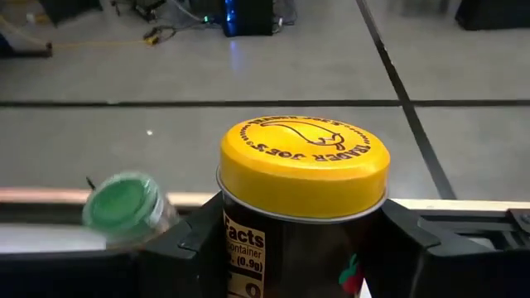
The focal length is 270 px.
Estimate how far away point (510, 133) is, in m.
1.533
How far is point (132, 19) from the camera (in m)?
2.929
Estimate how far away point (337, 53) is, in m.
2.237
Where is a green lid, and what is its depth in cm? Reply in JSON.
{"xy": [120, 203], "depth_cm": 16.6}
